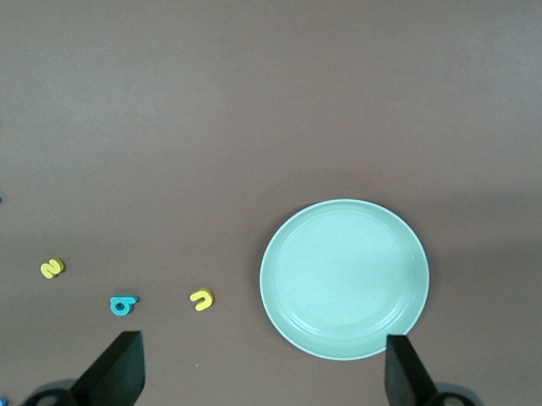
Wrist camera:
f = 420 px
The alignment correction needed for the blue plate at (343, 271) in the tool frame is 7.3 centimetres right and 7.5 centimetres down.
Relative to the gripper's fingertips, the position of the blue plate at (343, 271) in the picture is higher.
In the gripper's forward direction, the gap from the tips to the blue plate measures 33.2 centimetres.
